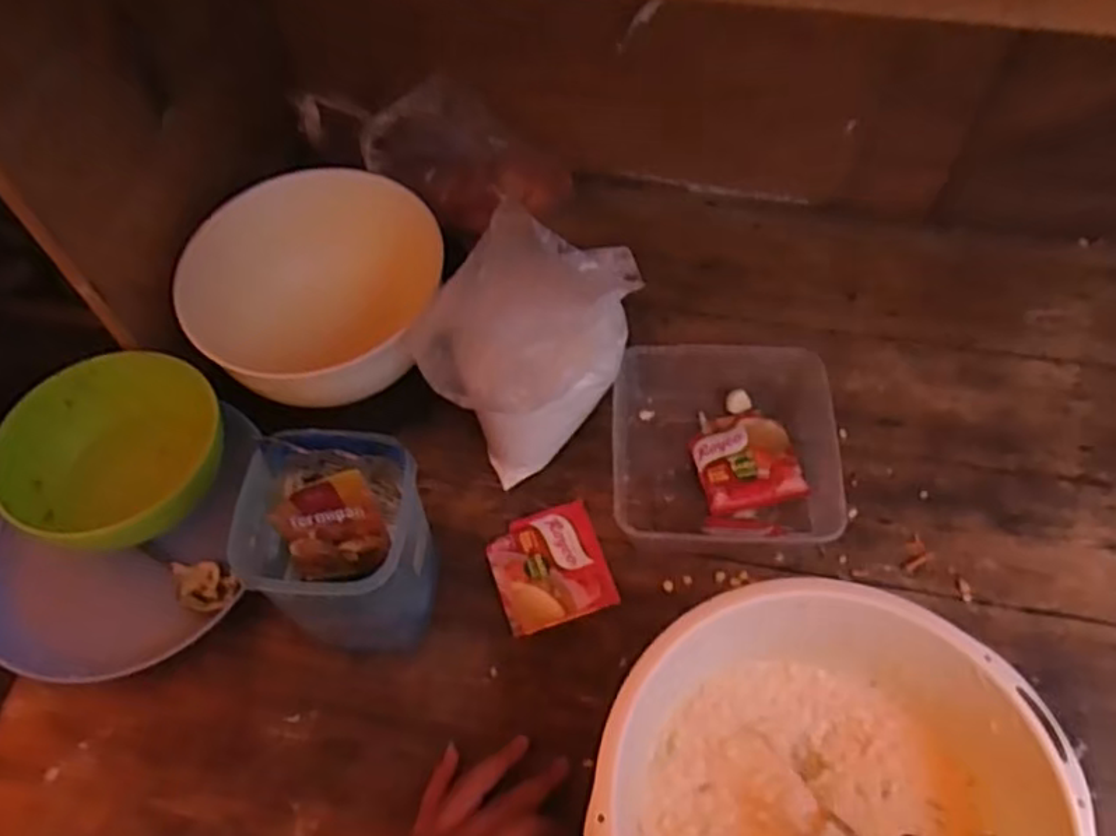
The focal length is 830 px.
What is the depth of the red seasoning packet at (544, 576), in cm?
60.6
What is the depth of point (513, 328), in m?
0.56
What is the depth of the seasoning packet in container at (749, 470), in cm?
63.7
